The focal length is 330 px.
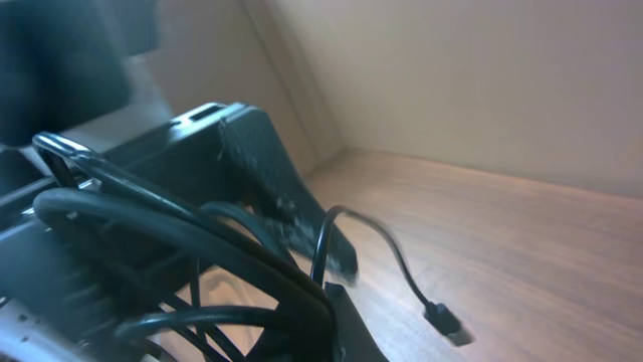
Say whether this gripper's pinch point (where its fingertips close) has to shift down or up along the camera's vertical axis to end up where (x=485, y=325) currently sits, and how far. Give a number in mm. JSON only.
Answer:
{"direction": "down", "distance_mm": 174}

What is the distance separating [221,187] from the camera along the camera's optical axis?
0.14 metres

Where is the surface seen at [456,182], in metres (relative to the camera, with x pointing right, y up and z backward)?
(0.323, -0.005, -0.758)

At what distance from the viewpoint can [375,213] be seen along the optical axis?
79.8 cm

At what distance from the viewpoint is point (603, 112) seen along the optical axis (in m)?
0.50

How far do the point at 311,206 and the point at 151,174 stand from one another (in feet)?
0.20

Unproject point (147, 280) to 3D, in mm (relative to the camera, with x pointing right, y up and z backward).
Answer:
(-70, -41, -132)

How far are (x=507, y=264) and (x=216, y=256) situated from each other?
0.58 metres

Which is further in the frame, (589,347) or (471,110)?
(471,110)

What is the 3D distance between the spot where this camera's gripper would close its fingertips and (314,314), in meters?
0.02

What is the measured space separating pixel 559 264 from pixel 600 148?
0.21 m

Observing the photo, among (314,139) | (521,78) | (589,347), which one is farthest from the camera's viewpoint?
(314,139)

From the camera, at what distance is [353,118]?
1053 mm

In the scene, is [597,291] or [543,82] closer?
[597,291]

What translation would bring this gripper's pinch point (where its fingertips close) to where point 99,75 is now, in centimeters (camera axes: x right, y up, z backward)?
(-7.0, 6.9, -1.0)

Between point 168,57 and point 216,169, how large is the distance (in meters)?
0.91

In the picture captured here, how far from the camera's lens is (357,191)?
91.7 cm

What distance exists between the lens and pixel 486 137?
27.48 inches

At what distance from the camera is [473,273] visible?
0.54 meters

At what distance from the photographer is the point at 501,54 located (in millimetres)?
569

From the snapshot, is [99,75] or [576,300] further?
[576,300]

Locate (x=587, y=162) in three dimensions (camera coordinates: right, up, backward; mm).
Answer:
(471, 31, -564)

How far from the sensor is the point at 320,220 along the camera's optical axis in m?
0.12

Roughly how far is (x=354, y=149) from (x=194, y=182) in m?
1.05

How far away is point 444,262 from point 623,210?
288mm

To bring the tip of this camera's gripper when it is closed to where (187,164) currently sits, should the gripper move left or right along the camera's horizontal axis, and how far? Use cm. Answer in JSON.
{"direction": "left", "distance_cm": 5.2}

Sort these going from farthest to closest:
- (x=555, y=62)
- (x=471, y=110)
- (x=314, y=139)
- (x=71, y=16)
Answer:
(x=314, y=139) → (x=471, y=110) → (x=555, y=62) → (x=71, y=16)
